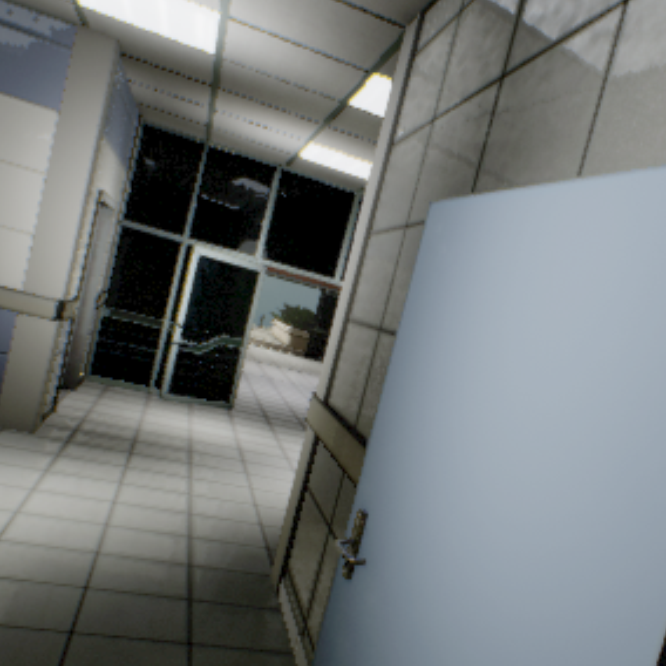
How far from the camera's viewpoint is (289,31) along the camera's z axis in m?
5.14

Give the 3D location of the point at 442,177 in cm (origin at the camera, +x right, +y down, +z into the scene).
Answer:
(47, -63, 314)

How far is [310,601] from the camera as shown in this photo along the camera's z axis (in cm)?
357

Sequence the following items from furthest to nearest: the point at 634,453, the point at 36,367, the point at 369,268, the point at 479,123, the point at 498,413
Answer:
the point at 36,367 → the point at 369,268 → the point at 479,123 → the point at 498,413 → the point at 634,453

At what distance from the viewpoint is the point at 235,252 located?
33.6 feet

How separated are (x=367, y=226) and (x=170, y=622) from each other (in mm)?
2277

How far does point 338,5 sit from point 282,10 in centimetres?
49

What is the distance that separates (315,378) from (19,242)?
37.4ft

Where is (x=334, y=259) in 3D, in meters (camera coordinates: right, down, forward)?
(0.09, -0.96, 10.50)

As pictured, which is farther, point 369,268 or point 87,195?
point 87,195

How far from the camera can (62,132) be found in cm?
665

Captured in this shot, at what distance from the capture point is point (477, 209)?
6.65 ft

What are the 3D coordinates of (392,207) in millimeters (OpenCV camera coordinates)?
(327, -617, 3874)

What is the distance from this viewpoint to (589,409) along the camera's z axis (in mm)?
1330

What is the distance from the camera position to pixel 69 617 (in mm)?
3520

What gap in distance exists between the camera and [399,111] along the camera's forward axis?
166 inches

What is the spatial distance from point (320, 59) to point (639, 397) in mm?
4762

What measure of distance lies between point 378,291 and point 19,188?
13.3 feet

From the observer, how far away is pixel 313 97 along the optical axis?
6532 mm

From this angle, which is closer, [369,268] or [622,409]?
[622,409]

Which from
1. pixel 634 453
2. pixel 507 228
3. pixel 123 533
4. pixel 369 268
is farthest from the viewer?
pixel 123 533

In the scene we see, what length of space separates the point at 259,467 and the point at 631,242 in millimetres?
6317
